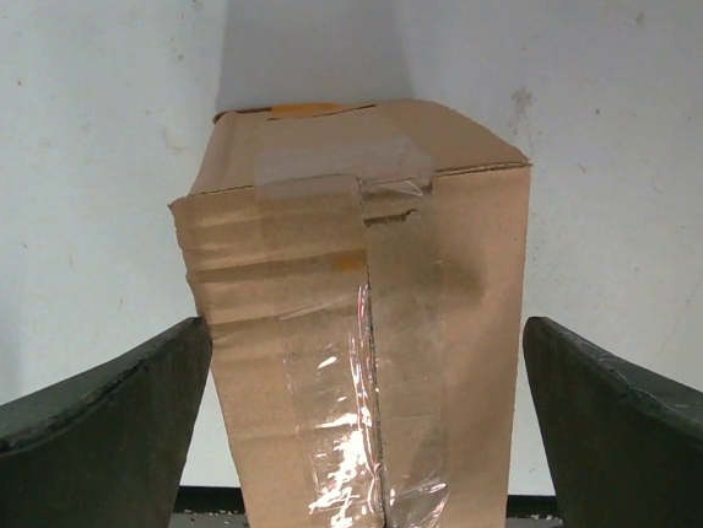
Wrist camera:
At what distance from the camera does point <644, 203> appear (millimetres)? Estimated at 303 mm.
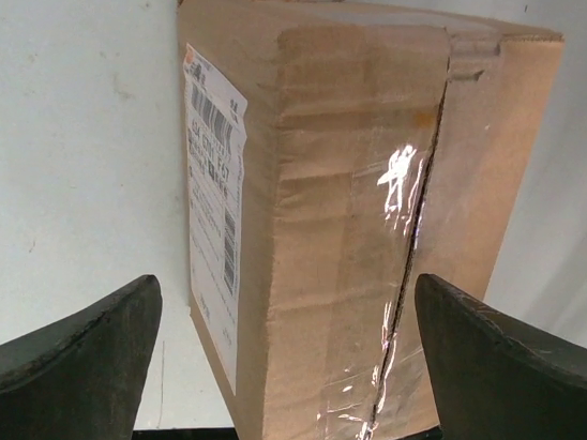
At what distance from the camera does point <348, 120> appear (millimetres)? Estimated at 116 mm.
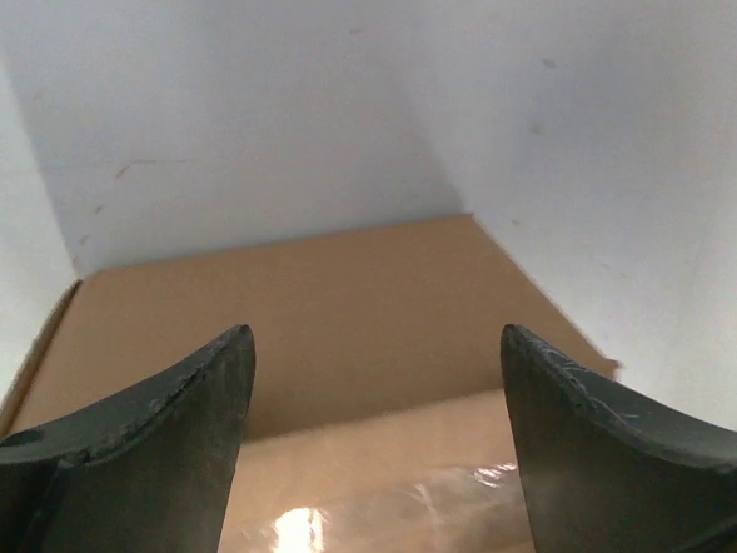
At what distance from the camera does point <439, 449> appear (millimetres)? Estimated at 157 mm.
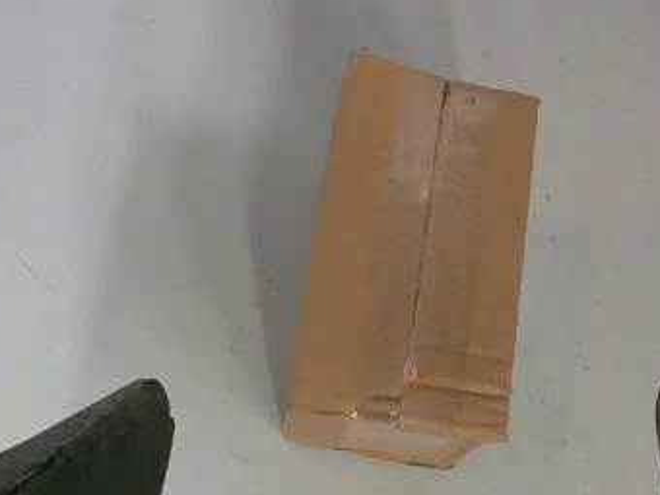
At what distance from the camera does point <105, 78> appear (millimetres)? Estimated at 529 mm.
